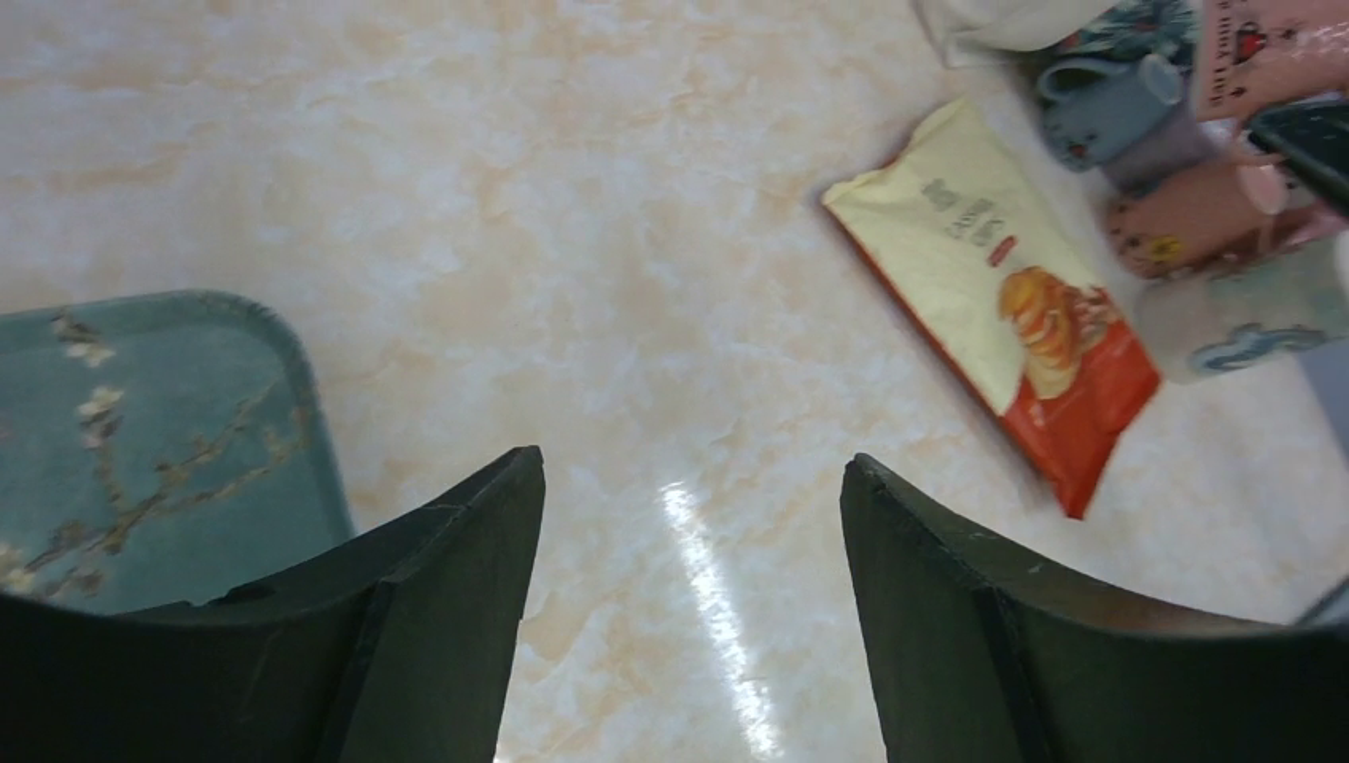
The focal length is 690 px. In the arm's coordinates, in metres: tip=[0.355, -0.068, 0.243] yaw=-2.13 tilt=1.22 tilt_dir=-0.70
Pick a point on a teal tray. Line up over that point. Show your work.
Teal tray: at (161, 431)
Where the gripper would land: (530, 551)
Gap right in the image ≈ -0.166 m
Gap up in the image ≈ 0.045 m
Image right, in the arm's axes = (cos(yaw), sin(yaw)) = (cos(-2.13), sin(-2.13)) = (-0.531, -0.848)
Image up, in the arm's axes = (-sin(yaw), cos(yaw)) = (0.848, -0.531)
Move = gap right · image right + gap up · image up = -0.166 · (-0.531, -0.848) + 0.045 · (0.848, -0.531) = (0.126, 0.117) m
Goal = tip + move = (0.355, -0.068) + (0.126, 0.117) = (0.481, 0.049) m
Length of the move = √(0.126² + 0.117²) = 0.172 m
Lined up before the move (within 0.02 m)? 0.172 ≥ 0.02, so no
